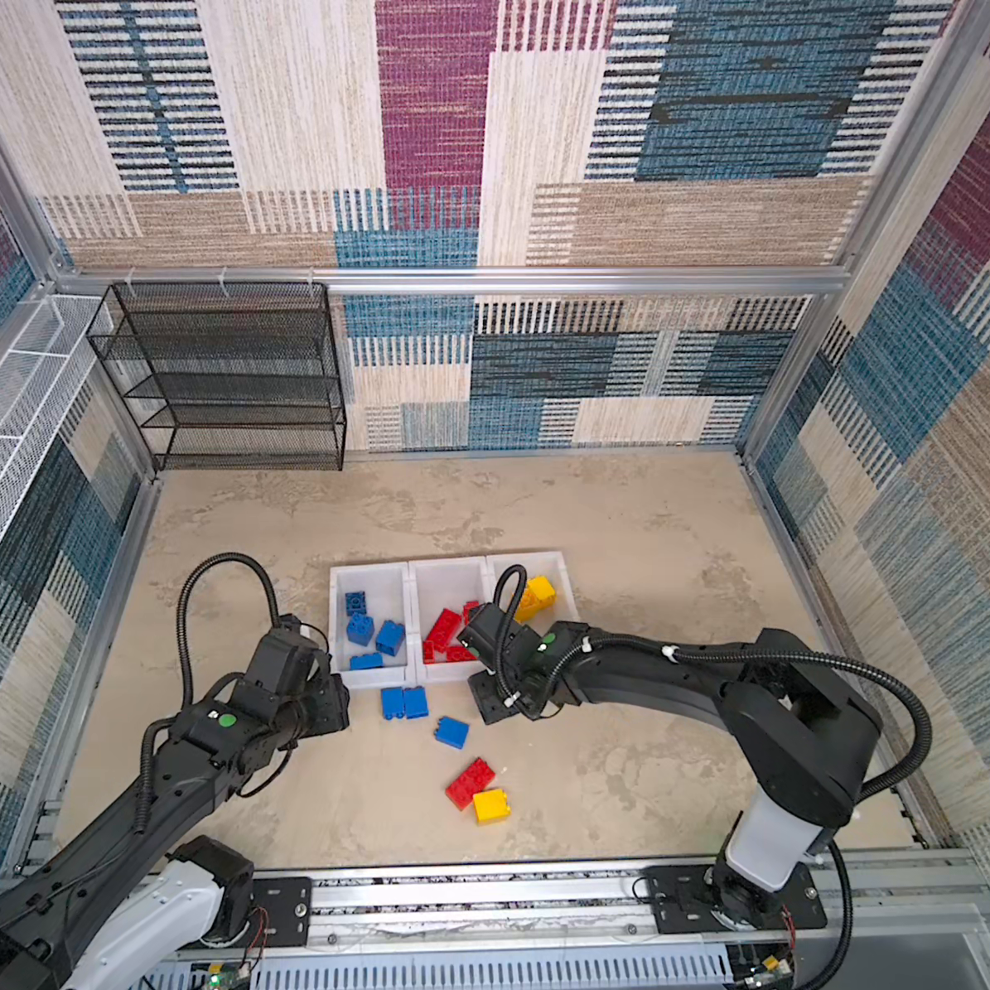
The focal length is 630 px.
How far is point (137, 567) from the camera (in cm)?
108.6
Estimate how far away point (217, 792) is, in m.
0.549
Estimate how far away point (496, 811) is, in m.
0.797
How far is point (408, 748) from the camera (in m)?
0.879
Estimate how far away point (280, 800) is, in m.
0.828
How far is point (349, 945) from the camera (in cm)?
73.0
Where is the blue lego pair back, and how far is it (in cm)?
(408, 703), 90.3 cm
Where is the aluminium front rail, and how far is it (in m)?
(929, 910), 0.755 m
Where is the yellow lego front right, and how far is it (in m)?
(492, 804), 0.806 m
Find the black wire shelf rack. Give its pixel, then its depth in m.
(215, 375), 1.114 m
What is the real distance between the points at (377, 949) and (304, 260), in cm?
92.7
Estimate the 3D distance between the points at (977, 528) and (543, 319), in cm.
65.0
